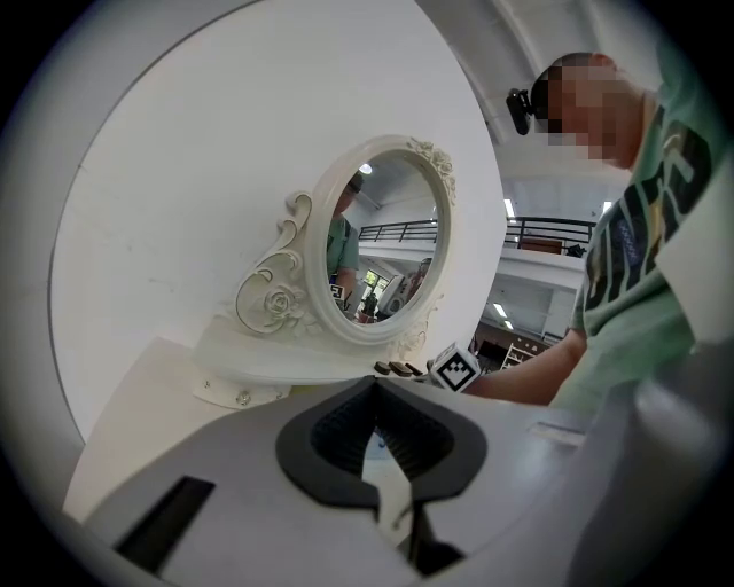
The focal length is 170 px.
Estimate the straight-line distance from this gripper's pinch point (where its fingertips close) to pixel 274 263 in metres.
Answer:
0.32

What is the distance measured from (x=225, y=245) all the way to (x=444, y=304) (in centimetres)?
77.0

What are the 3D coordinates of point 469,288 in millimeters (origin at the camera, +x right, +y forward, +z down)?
(550, 874, -25)

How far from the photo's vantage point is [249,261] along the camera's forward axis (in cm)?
32.4

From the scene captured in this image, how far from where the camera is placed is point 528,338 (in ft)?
15.35

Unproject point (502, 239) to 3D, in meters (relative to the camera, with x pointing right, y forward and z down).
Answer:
(1.075, 1.160, -0.435)

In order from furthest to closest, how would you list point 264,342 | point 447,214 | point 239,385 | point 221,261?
point 447,214
point 264,342
point 221,261
point 239,385

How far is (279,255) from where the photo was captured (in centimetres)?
32.6

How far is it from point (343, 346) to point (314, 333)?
103 mm

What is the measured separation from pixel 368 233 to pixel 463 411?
0.49 meters

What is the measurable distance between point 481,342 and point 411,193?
697.3 centimetres

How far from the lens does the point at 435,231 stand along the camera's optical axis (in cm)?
65.8

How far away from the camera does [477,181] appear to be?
717 millimetres

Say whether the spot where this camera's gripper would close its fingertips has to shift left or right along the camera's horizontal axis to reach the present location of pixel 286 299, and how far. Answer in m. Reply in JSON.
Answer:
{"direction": "left", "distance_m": 0.183}

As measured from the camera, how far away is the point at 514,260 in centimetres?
254.5

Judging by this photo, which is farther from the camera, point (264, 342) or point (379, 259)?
point (379, 259)

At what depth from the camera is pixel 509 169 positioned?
3.04 metres

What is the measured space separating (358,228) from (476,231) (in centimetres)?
67.9

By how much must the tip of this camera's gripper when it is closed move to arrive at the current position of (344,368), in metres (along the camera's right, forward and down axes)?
(-0.069, 0.298, 0.135)

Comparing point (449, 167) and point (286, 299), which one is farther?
point (449, 167)

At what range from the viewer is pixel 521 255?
2428 millimetres

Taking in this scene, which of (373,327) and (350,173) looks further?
(373,327)

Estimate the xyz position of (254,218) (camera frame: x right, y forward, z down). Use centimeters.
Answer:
(-24.2, 30.9, -15.7)

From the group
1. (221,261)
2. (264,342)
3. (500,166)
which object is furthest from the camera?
(500,166)

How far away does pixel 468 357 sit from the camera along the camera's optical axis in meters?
0.27

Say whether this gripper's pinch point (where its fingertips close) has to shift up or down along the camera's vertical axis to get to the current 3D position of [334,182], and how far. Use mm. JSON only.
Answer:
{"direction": "up", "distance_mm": 302}

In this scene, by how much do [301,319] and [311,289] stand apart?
0.08 metres
